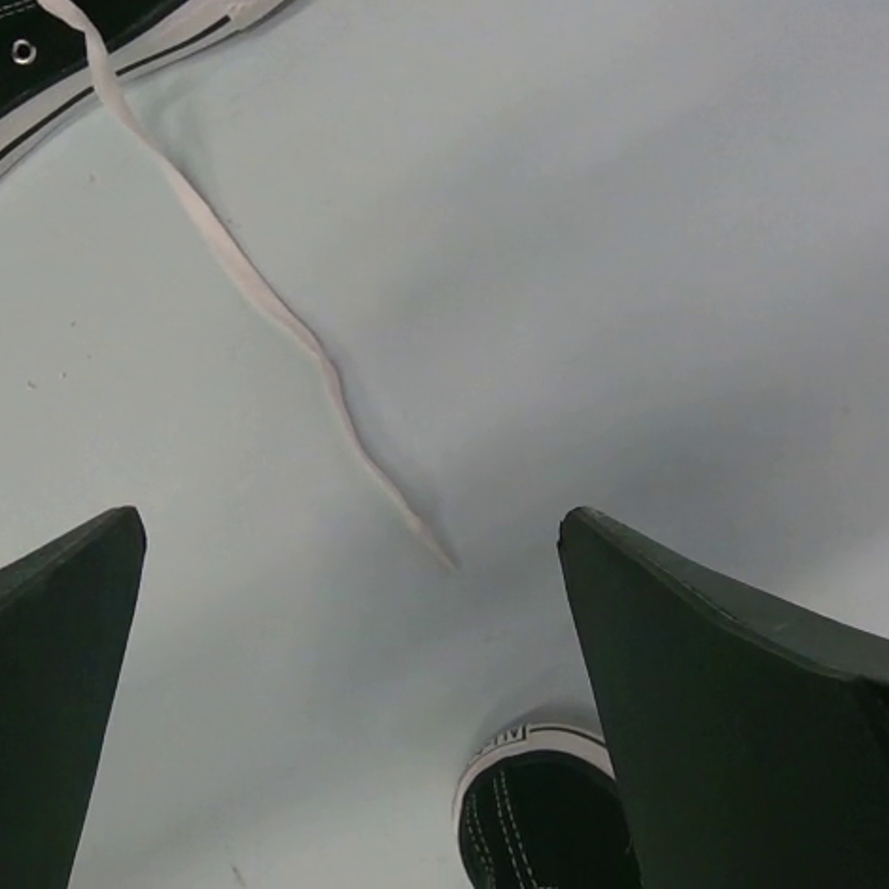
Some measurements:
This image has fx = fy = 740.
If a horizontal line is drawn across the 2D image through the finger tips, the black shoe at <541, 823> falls below it.
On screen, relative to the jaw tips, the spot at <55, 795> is lower.
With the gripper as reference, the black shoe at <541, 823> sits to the right.
